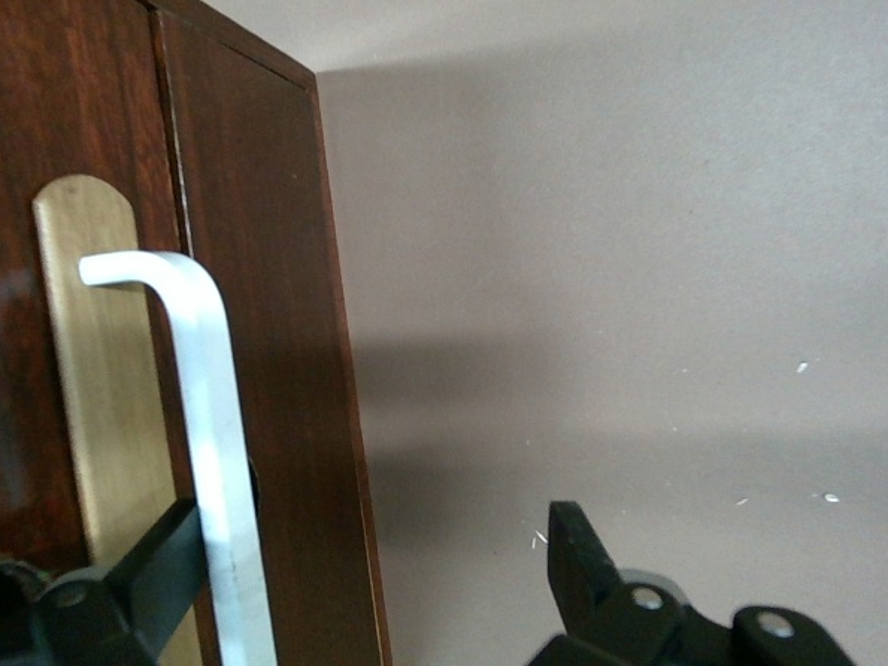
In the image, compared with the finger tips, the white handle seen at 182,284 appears higher.
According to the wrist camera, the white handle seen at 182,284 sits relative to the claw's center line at 7.1cm up.
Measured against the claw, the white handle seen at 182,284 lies left.
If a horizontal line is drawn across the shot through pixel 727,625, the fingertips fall above it.
